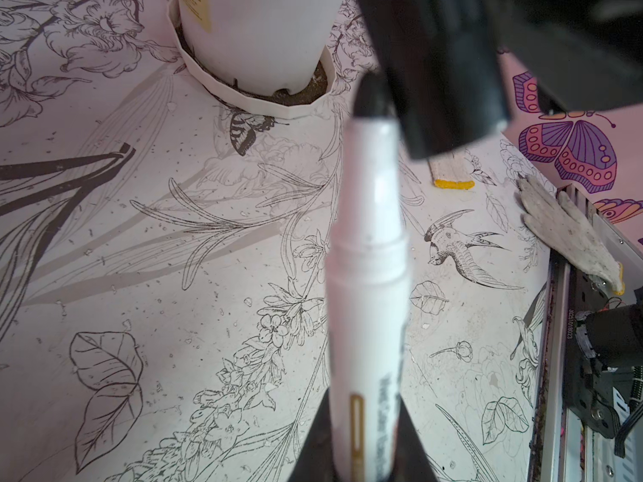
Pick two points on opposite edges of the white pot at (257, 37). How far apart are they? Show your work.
Real size ≈ 12.3 cm
Edges: (188, 44), (325, 44)
Apparent size = 325 - 188 = 137 px
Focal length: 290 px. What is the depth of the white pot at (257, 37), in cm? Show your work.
Distance from the camera = focal length × real size / apparent size = 290 × 12.3 / 137 = 26.0 cm
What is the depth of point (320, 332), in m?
0.229
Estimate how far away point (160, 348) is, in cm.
18.0
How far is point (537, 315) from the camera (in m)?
0.361
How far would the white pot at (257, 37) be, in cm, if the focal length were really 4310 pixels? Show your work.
Distance from the camera = focal length × real size / apparent size = 4310 × 12.3 / 137 = 387.0 cm
